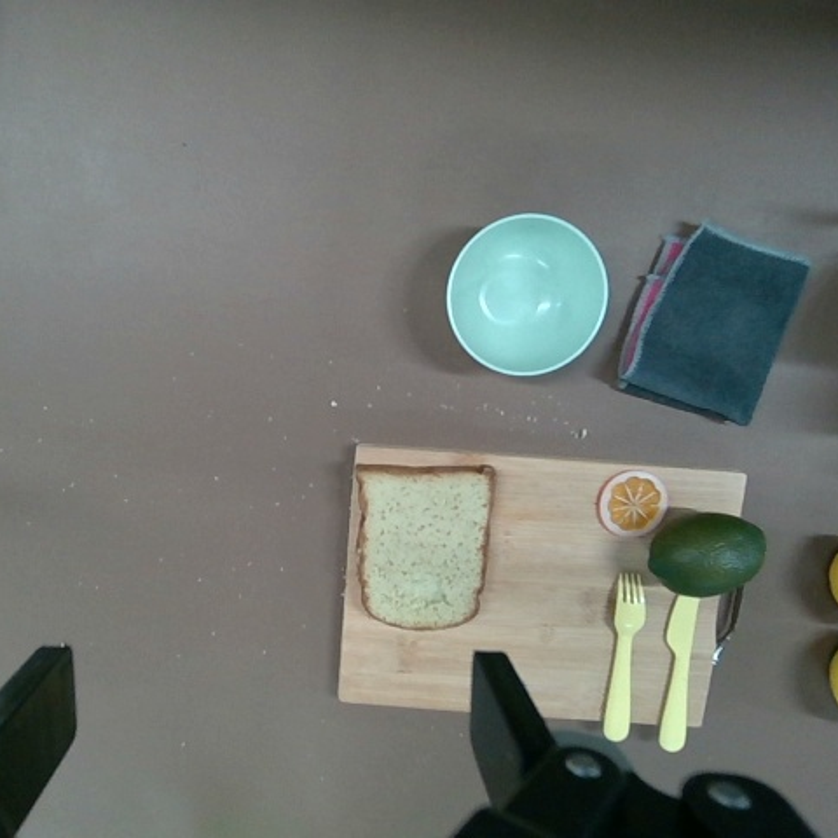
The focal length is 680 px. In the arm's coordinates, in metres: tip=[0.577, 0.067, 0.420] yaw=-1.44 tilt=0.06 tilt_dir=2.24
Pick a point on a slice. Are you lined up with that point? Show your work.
Slice: at (426, 514)
Spot straight below the gripper: (330, 419)
Gap right in the image ≈ 0.080 m
Gap up in the image ≈ -0.074 m
Image right, in the arm's axes = (cos(yaw), sin(yaw)) = (cos(-1.44), sin(-1.44)) = (0.130, -0.991)
Image up, in the arm's axes = (-sin(yaw), cos(yaw)) = (0.991, 0.130)
Move = gap right × image right + gap up × image up = 0.080 × (0.130, -0.991) + (-0.074) × (0.991, 0.130) = (-0.063, -0.089) m
New position = tip + move = (0.577, 0.067) + (-0.063, -0.089) = (0.514, -0.022) m
Distance to move = √((-0.063)² + (-0.089)²) = 0.109 m
Lined up (within 0.02 m)? 0.109 ≥ 0.02, so no
